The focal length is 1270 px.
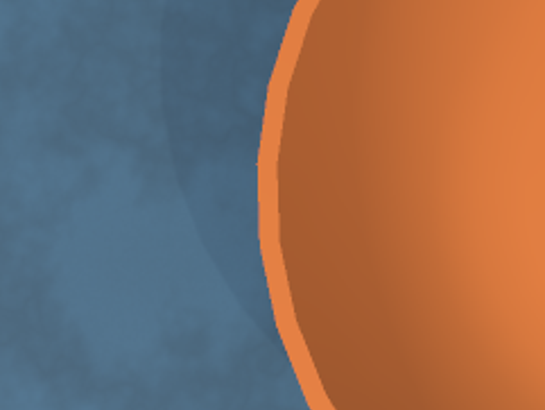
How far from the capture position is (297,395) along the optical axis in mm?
215

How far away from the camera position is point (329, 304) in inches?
7.65

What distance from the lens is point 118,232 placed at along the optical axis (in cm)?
22.4

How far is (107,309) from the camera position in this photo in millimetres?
223

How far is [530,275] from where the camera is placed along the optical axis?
0.206 meters

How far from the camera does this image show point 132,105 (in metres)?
0.226
